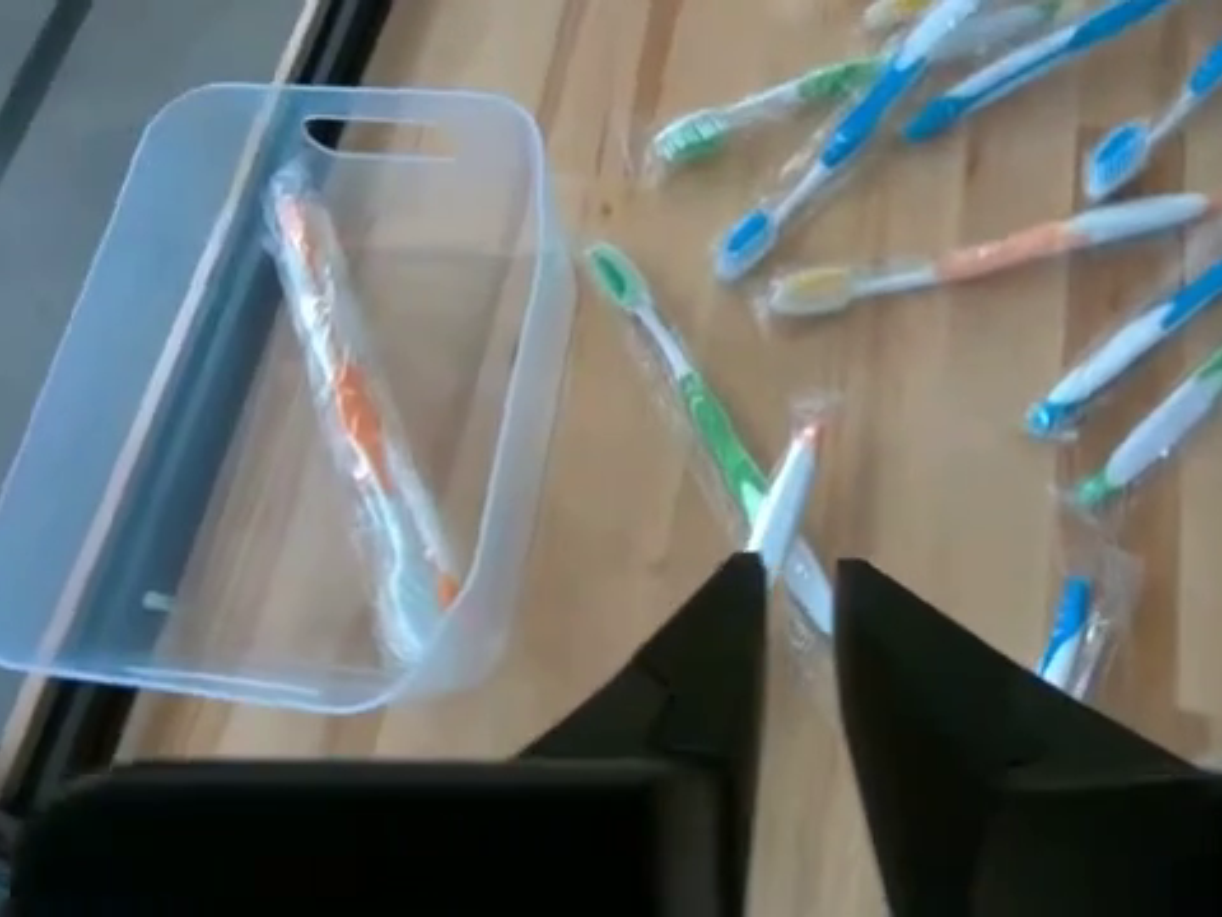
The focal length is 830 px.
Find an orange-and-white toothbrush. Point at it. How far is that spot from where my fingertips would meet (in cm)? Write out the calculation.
Where the fingertips would meet: pixel (804, 609), depth ~ 11.0 cm
Orange-and-white toothbrush: pixel (815, 291), depth ~ 32.6 cm
Ahead = object depth - fingertip depth = 32.6 - 11.0 = 21.6 cm
Right of the fingertips ~ 2.5 cm
Down from the fingertips ~ -8.8 cm
Straight-line distance = sqrt(ahead**2 + right**2 + down**2) = sqrt(21.6**2 + 2.5**2 + (-8.8)**2) = 23.5 cm
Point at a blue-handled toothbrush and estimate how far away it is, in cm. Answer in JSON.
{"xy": [1121, 154], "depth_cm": 32.7}
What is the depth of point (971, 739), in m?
0.062
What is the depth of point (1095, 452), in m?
0.297
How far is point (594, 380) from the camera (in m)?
0.324
